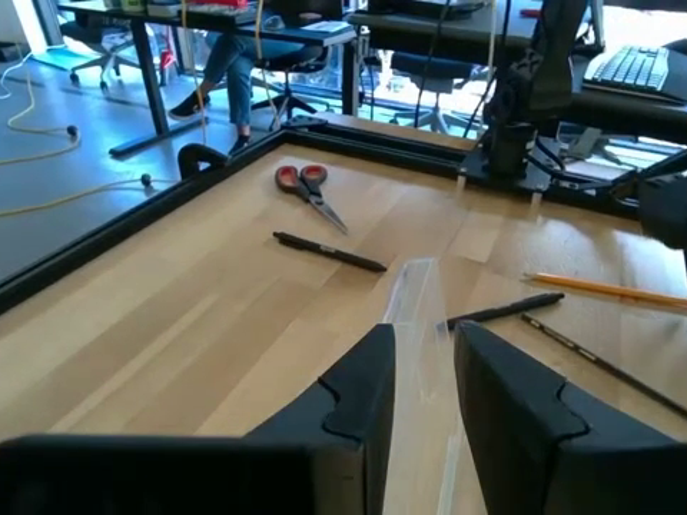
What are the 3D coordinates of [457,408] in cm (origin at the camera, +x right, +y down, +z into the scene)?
(9.1, 12.0, 36.2)

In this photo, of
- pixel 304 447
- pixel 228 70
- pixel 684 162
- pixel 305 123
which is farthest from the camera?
pixel 228 70

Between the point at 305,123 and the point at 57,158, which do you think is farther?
the point at 57,158

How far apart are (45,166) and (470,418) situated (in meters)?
3.701

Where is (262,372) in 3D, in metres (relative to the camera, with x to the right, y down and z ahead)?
(-0.067, 0.097, 0.392)

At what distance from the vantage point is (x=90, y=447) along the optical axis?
0.036 meters

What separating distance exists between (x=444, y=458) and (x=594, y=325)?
0.225 m

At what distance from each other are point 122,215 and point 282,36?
71.99 inches

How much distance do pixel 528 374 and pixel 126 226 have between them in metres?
0.571

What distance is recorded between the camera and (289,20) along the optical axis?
236.8 cm

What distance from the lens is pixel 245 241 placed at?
56.2 cm

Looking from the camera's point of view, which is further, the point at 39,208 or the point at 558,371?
the point at 39,208

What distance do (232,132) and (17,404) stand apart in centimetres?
326.3

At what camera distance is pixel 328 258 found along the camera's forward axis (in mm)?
532

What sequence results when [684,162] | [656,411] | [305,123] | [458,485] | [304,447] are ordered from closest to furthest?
[304,447] → [458,485] → [656,411] → [684,162] → [305,123]

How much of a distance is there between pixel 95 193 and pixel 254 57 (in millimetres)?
1270

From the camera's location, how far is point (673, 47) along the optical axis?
4.056 feet

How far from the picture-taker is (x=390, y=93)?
3389 mm

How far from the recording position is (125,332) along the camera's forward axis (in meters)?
0.430

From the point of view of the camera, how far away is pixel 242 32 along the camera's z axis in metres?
2.239

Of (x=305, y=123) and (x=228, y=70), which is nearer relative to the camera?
(x=305, y=123)

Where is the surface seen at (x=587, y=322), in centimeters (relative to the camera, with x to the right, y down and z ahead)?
(24.2, 6.5, 44.4)

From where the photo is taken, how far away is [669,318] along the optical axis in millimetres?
451
